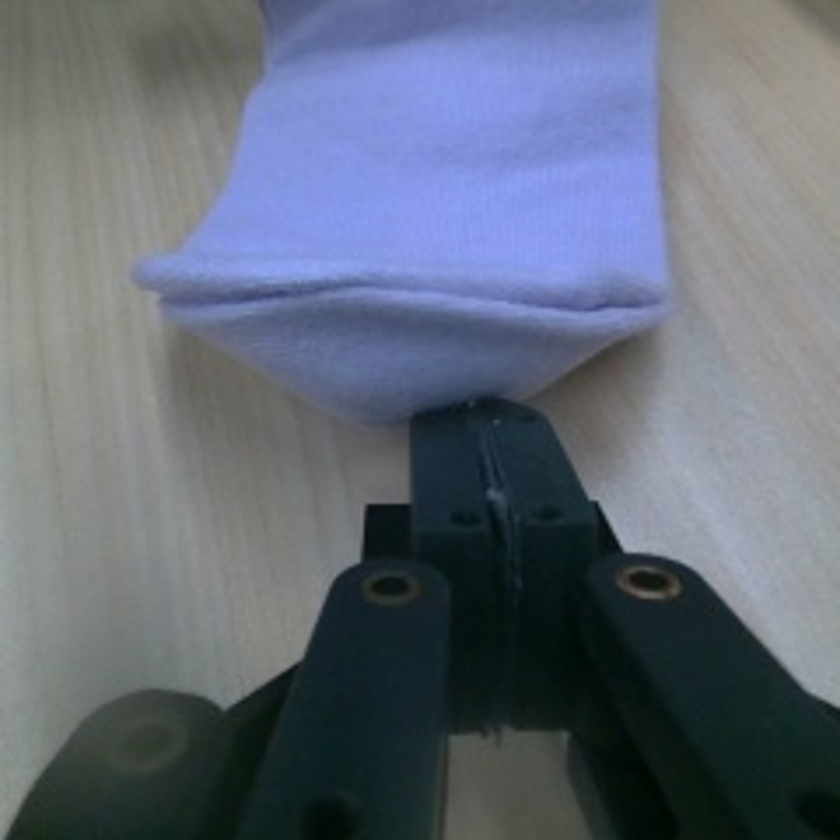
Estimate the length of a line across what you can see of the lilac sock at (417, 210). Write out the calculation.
True span: about 7.9 cm
Opposite edges: (211, 210), (659, 210)
Span in pixels = 659 - 211 = 448 px
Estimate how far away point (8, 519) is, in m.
0.129
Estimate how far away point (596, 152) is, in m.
0.136
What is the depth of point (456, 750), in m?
0.096
